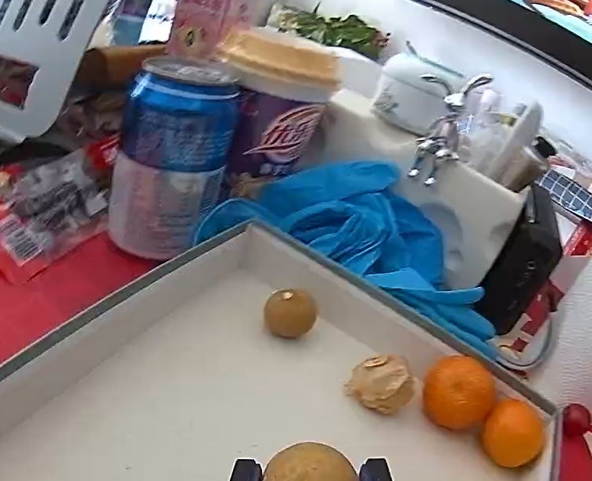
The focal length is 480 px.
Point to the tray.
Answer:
(6, 359)

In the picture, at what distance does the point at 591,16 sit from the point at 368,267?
1.750 m

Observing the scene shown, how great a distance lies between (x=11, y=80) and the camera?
268 mm

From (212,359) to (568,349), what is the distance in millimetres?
220

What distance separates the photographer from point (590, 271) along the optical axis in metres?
0.266

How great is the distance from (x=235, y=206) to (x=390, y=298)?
0.106 metres

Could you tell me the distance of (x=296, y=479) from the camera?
0.098 m

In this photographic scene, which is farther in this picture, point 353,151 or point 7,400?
point 353,151

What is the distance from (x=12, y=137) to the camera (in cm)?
25.3

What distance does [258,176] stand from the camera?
0.301m

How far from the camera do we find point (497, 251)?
0.309m

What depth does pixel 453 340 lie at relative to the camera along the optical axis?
24.1 centimetres

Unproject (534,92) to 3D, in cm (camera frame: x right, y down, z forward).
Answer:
(90.5, -62.5, 166.2)

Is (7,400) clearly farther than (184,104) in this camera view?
No

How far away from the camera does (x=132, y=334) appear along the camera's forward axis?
0.697 ft

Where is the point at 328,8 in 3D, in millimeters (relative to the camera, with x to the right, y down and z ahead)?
(128, -1021, 1914)

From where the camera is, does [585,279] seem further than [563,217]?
No

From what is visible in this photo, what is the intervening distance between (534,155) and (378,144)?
0.103 meters
